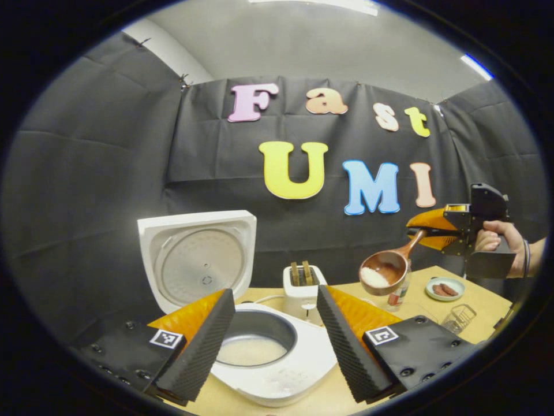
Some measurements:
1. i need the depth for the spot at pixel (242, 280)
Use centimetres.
43.1
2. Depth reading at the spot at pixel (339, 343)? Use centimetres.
7.3
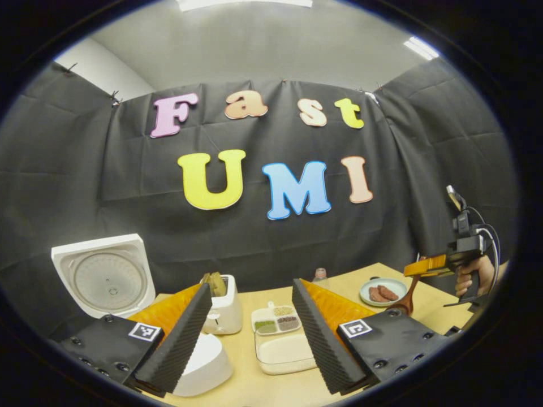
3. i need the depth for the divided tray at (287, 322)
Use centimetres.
50.4
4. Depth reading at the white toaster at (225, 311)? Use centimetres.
44.0
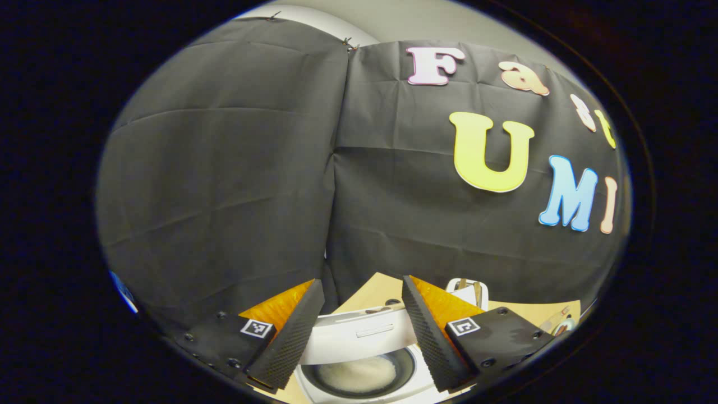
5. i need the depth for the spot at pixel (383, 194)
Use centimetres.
75.1
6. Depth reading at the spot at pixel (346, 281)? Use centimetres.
96.0
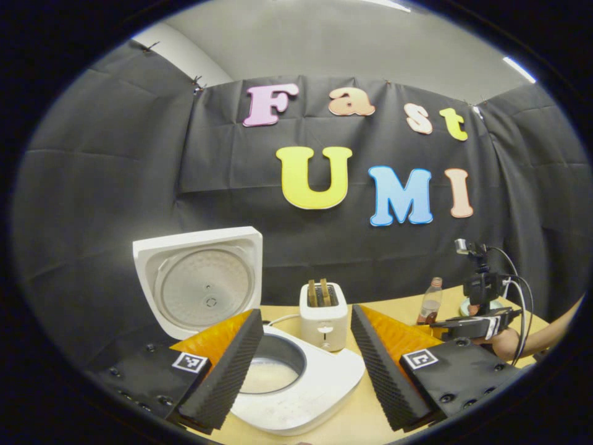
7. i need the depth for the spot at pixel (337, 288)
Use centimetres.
62.5
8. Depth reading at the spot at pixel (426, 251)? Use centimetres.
84.8
